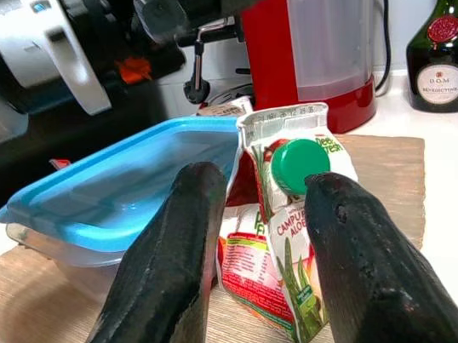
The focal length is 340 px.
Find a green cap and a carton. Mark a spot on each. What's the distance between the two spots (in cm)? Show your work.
Green cap: at (298, 165), depth ≈ 17.5 cm
Carton: at (283, 231), depth ≈ 17.7 cm
Gap across the image ≈ 3.5 cm
Depth gap = 17.7 - 17.5 = 0.2 cm
Total distance = √(gap across the image² + depth gap²) = √(3.5² + 0.2²) = 3.5 cm
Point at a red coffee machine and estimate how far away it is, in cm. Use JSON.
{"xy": [323, 43], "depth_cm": 42.6}
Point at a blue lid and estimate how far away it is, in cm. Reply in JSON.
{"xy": [125, 170], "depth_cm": 26.7}
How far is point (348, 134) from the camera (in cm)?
45.4
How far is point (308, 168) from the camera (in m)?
0.18
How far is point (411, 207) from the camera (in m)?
0.28
